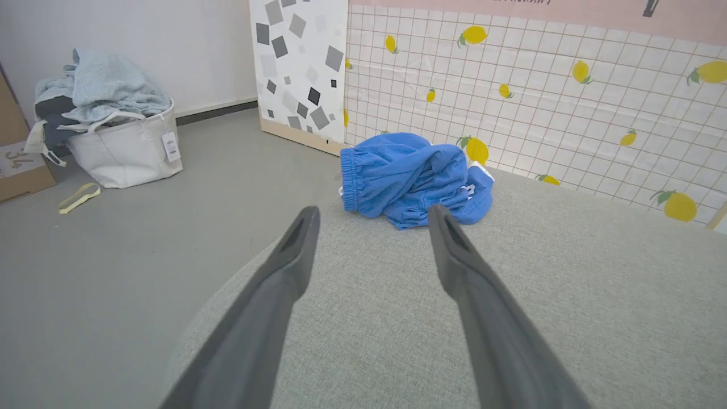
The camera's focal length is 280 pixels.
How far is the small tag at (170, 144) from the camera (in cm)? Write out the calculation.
True span ≈ 10.8 cm
Edges: (167, 133), (174, 159)
Span in the image = √((174 - 167)² + (159 - 133)²) = 27 px
Depth = focal length · true span / span in the image = 280 · 10.8 / 27 = 112.0 cm
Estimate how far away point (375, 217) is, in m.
0.35
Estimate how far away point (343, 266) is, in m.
0.28
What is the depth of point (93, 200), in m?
0.97
